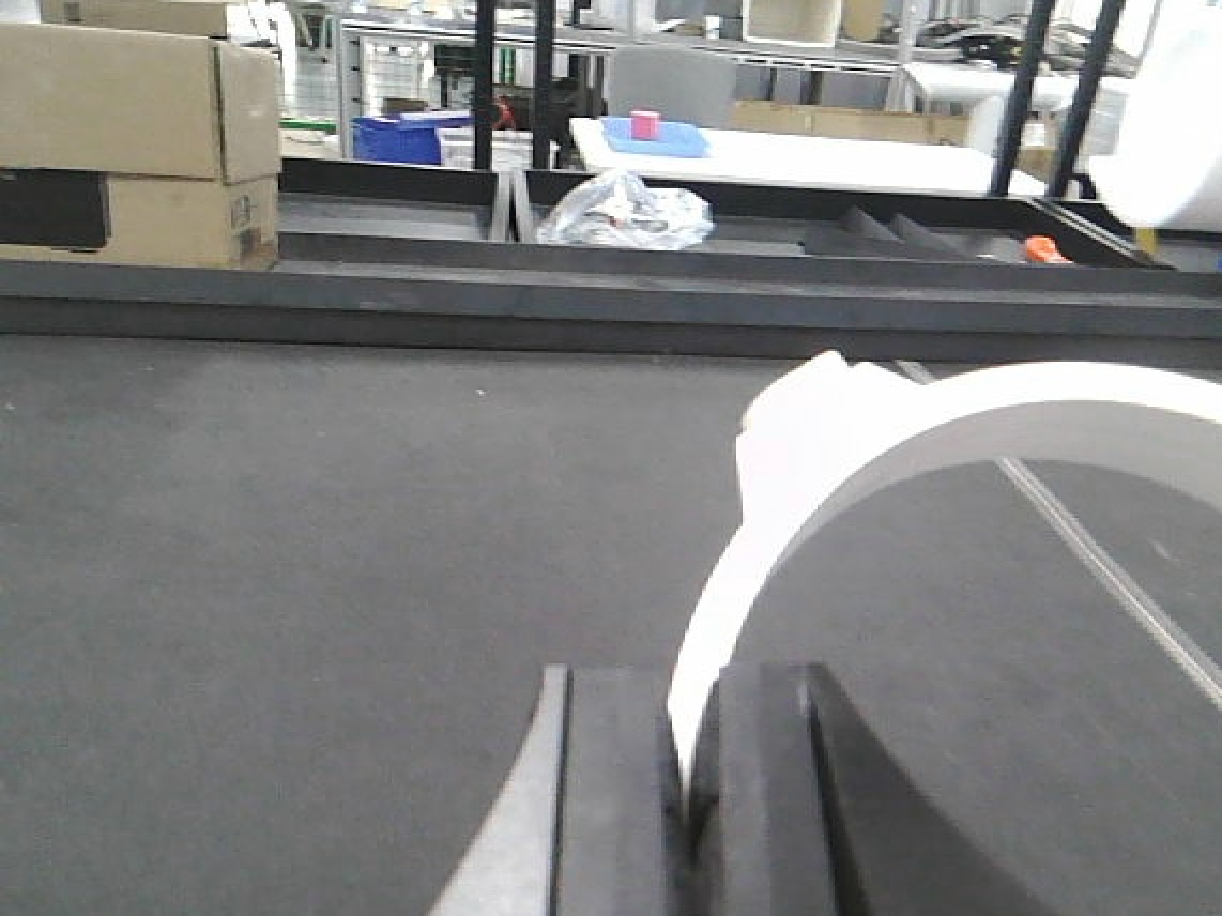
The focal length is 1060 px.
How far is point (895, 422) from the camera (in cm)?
16.0
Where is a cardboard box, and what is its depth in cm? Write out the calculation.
Position in the image: (112, 101)
Opposite edges: (135, 174), (144, 33)
Span in pixels = √((144 - 135)² + (174 - 33)²) = 141 px
Real span ≈ 12.8 cm
Distance = focal length · real span / span in pixels = 1060 · 12.8 / 141 = 96.2 cm
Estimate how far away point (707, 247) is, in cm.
183.4
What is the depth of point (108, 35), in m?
0.967
